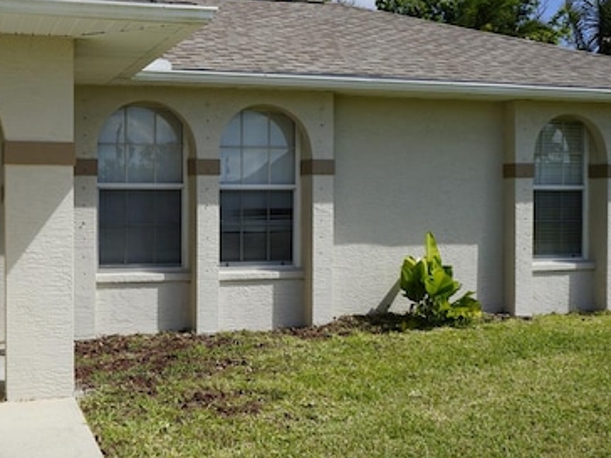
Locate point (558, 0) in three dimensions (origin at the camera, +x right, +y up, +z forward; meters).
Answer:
(9.07, 8.27, 29.86)

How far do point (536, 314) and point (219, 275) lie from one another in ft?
14.3

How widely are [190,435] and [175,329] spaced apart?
3.70 meters

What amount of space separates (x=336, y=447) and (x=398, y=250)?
5.10 meters

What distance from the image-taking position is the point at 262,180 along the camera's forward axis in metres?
9.51

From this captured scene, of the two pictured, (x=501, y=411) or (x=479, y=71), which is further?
(x=479, y=71)

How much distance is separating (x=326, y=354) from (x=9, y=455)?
12.5ft

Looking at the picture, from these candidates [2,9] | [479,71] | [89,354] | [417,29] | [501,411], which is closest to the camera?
[2,9]

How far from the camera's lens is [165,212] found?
358 inches

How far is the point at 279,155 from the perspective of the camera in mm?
9587

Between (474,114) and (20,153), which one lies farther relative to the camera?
(474,114)

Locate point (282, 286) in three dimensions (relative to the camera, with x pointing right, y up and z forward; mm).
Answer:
(-274, -676, 9486)

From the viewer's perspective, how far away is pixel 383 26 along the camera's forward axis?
12.1 metres

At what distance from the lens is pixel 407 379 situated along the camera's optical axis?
279 inches

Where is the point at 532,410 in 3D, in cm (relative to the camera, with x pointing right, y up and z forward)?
(169, -135, 621)

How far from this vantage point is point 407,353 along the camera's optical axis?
8.16 metres

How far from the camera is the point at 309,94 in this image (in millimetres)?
9394

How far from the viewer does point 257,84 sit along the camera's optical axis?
29.0ft

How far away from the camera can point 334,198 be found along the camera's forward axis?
31.9 feet

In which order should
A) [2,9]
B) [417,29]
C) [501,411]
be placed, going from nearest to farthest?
[2,9]
[501,411]
[417,29]

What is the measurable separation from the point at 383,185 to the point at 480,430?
472 centimetres

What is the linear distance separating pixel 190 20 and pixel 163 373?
3.19 m

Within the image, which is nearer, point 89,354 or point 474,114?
point 89,354
